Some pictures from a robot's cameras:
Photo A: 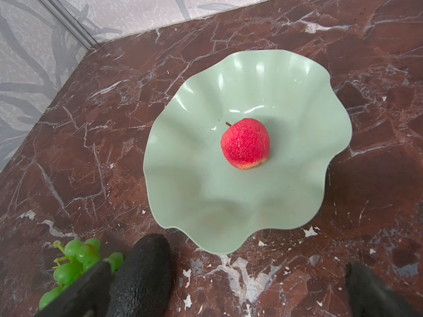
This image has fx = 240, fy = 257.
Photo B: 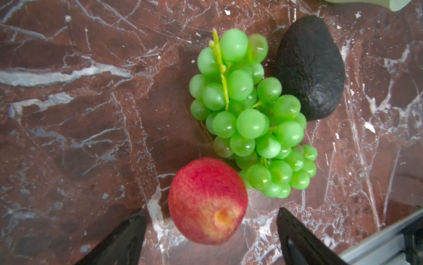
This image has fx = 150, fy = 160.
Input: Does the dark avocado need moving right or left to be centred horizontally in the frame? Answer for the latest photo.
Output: Left
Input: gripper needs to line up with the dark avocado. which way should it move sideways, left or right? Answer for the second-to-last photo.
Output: Left
